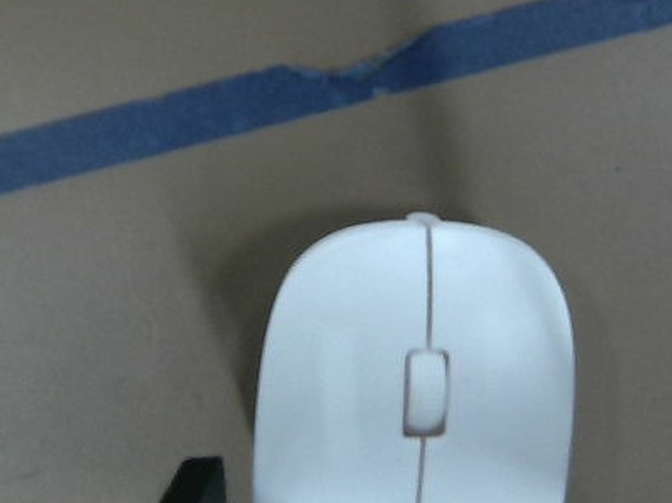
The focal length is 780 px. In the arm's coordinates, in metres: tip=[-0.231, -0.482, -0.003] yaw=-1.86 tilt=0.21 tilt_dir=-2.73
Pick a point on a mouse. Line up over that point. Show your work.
Mouse: pixel (416, 407)
Spot straight below the gripper: (455, 468)
Error right in the image ≈ -0.010 m
Error up in the image ≈ 0.022 m
Image right, in the arm's axes = (cos(yaw), sin(yaw)) = (cos(-1.86), sin(-1.86)) = (-0.285, -0.958)
Image up, in the arm's axes = (-sin(yaw), cos(yaw)) = (0.958, -0.285)
Move = error right × image right + error up × image up = -0.010 × (-0.285, -0.958) + 0.022 × (0.958, -0.285) = (0.024, 0.003) m
Target = tip + move = (-0.231, -0.482) + (0.024, 0.003) = (-0.207, -0.479) m
Length of the move = √(0.024² + 0.003²) = 0.024 m
Lined up before moving (within 0.02 m)? 0.024 ≥ 0.02, so no
